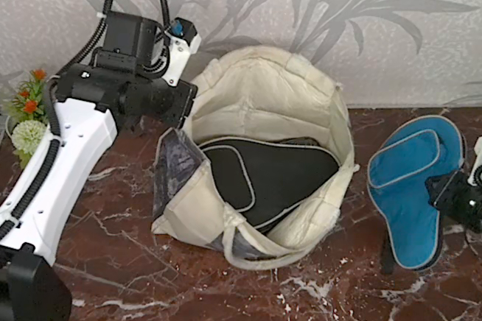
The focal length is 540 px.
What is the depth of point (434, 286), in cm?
96.0
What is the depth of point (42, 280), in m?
0.49
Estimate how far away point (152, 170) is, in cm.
111.1
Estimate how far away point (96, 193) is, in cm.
109.1
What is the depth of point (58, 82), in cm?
62.7
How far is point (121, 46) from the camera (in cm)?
66.0
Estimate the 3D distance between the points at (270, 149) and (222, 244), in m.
0.23
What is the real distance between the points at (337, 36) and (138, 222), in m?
0.56
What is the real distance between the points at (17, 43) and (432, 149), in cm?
84.3
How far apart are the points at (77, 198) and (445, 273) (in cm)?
70.8
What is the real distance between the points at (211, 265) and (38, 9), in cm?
60.3
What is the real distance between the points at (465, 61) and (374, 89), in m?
0.20
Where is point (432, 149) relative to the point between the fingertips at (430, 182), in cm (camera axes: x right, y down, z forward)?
0.4, -5.7, -0.1
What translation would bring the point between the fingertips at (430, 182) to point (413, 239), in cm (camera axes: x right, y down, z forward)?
-4.3, 8.9, -4.4
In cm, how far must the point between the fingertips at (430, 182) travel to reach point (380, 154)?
11.7
